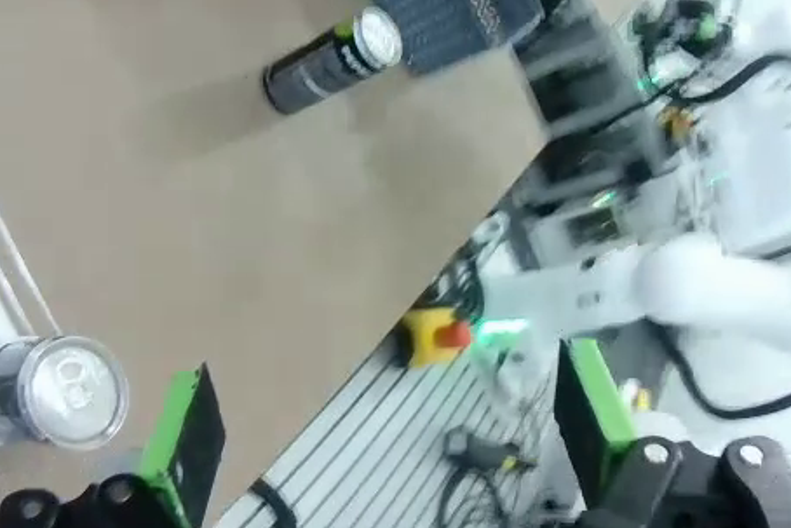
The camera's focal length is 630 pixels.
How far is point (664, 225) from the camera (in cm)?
235.4
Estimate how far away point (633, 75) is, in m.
2.227
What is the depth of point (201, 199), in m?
0.526
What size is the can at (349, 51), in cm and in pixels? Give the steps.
Real size ≈ 14.2 cm
Opposite edges: (266, 93), (396, 28)
Apparent size = √((396 - 266)² + (93 - 28)²) = 145 px
